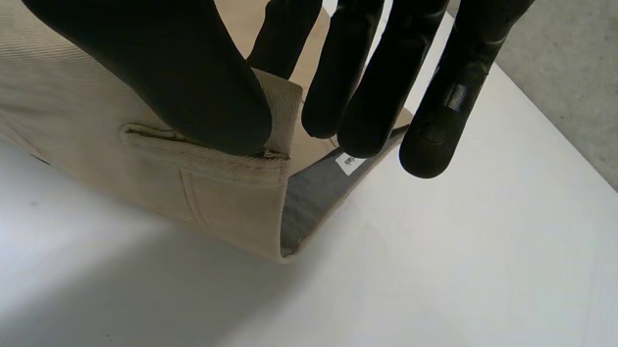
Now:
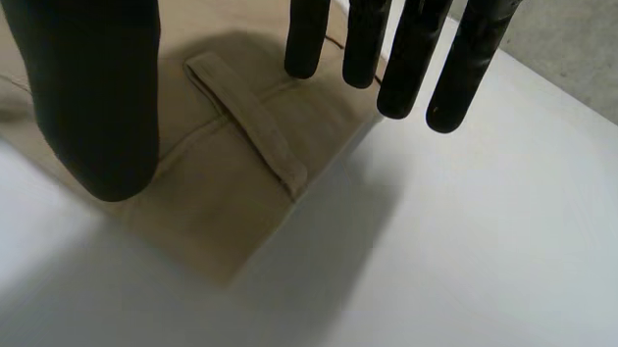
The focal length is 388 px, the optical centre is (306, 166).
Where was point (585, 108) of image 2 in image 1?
[613, 193]
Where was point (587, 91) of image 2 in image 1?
out of view
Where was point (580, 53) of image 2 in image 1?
out of view
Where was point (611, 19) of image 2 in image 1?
out of view
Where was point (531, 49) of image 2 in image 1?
[579, 130]
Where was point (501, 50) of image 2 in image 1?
[553, 124]
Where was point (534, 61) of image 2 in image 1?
[579, 141]
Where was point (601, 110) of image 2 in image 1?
out of view
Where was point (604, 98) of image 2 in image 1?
out of view
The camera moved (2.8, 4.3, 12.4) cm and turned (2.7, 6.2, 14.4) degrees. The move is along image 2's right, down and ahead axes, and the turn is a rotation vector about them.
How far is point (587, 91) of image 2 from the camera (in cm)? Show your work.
Match in image 1: out of view, so can't triangulate
Estimated depth: about 58.5 cm
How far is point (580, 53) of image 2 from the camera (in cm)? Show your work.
Match in image 1: out of view, so can't triangulate
Estimated depth: about 56.7 cm
